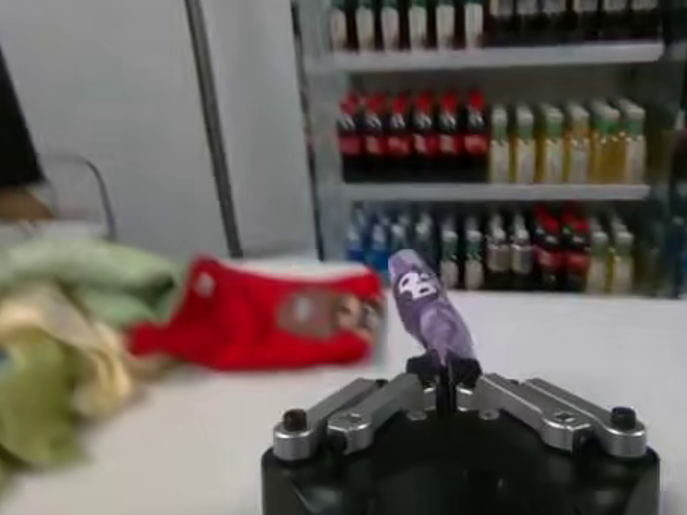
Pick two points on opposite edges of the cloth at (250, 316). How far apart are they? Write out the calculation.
Physical size: about 22.5 cm
Endpoints: (177, 311), (378, 326)
Size in the image = sqrt((378 - 177)^2 + (326 - 311)^2) = 202 px
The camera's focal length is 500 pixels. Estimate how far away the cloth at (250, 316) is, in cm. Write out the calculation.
Distance from the camera = focal length * physical size / size in the image = 500 * 22.5 / 202 = 55.7 cm
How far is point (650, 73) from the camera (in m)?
1.33
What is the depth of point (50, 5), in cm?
190.5
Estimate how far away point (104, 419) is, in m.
0.48
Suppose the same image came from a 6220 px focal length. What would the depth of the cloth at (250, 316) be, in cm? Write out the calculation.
Distance from the camera = focal length * physical size / size in the image = 6220 * 22.5 / 202 = 692.8 cm
